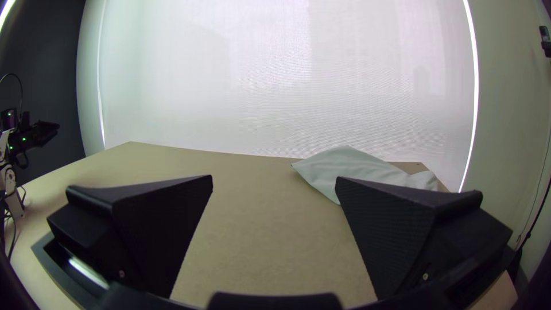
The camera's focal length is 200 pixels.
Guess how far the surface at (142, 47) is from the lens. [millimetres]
686 millimetres
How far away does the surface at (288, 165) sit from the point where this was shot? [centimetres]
52 centimetres
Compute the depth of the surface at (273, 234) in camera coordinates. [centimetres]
26 centimetres
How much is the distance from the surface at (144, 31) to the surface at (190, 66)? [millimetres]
366 millimetres
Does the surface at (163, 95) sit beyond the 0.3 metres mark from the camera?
yes
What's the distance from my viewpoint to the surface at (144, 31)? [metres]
0.67 metres
